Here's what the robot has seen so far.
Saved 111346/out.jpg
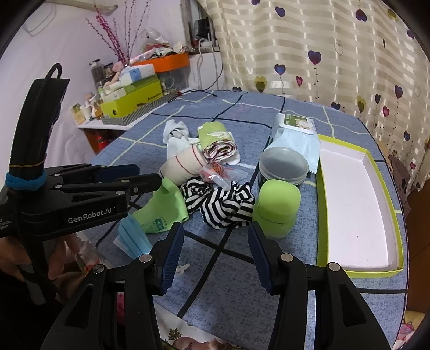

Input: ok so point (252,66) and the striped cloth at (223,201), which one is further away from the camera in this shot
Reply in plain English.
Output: Point (252,66) is further away.
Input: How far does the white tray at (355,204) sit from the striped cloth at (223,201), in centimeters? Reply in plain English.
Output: They're about 23.1 cm apart.
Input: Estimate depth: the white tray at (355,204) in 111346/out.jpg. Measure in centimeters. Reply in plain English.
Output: About 20.6 cm.
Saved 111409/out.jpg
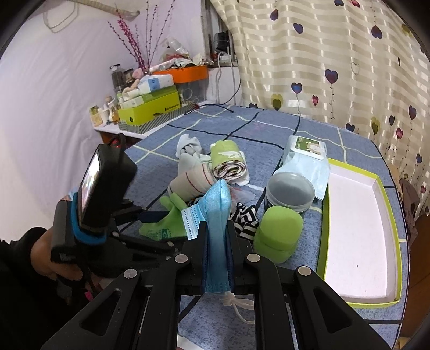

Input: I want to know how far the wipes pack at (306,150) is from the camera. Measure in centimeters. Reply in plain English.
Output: About 24.7 cm.
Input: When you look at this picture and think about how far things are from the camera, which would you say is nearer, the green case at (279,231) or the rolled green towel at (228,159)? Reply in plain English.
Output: It looks like the green case is nearer.
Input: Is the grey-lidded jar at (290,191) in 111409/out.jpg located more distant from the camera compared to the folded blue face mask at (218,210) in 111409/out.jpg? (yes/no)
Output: yes
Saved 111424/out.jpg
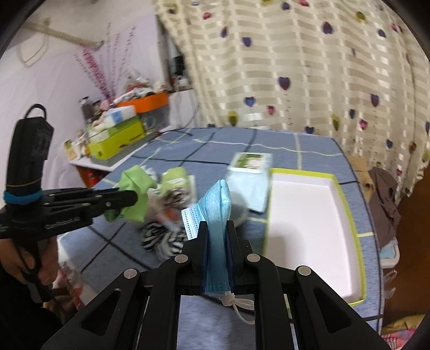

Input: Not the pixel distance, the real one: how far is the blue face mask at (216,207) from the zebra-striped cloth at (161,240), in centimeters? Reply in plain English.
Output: That's roughly 16.7 cm.
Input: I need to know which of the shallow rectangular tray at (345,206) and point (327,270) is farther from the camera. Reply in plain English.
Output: It's the shallow rectangular tray at (345,206).
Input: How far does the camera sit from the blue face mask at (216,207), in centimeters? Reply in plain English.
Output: Estimated at 12.6 cm.
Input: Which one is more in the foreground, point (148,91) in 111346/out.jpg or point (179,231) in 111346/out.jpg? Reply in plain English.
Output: Should be point (179,231) in 111346/out.jpg.
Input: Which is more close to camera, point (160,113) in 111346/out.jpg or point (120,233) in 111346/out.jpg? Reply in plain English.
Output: Point (120,233) in 111346/out.jpg.
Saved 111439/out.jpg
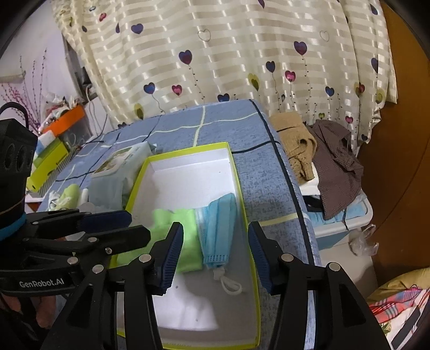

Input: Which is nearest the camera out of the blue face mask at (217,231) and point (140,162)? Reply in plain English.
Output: It looks like the blue face mask at (217,231) is nearer.
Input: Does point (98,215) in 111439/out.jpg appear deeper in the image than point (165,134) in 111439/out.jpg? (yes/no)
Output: no
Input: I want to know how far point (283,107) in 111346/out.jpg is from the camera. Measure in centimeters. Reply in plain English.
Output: The camera is 49.2 cm from point (283,107) in 111346/out.jpg.
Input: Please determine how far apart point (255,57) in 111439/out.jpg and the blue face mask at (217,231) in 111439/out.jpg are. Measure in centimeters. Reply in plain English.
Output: Roughly 59.4 cm in a straight line.
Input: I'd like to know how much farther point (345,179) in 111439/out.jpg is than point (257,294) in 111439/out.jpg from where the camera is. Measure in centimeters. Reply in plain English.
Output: Point (345,179) in 111439/out.jpg is 38.8 cm farther back.
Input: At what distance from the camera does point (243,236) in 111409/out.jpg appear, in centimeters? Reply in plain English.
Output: That's 19.9 cm.
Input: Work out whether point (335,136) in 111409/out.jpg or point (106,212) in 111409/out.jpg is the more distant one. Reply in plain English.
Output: It would be point (335,136) in 111409/out.jpg.
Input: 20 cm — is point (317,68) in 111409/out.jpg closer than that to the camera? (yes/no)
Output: no
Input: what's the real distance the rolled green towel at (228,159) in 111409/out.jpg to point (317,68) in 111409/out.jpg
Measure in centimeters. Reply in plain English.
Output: Just about 61.3 cm.
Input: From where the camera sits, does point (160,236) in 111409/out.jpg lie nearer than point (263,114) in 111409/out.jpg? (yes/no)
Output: yes
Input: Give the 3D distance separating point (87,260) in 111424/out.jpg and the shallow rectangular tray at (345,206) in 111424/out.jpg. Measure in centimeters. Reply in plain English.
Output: Estimated: 51.2 cm.
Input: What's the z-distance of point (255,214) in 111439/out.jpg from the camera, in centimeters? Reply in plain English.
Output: I'd estimate 20.1 cm.
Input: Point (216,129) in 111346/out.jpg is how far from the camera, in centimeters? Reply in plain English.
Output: I'd estimate 31.1 cm.
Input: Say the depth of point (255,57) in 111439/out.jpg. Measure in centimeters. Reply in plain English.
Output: Roughly 45.5 cm from the viewpoint.
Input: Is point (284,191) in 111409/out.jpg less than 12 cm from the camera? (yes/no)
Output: no
